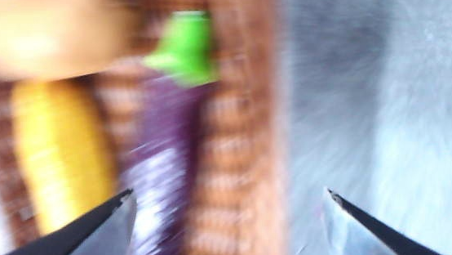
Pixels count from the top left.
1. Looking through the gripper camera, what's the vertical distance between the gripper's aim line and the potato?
2.4 in up
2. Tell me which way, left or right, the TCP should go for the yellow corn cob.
left
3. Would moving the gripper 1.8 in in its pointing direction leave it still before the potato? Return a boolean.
false
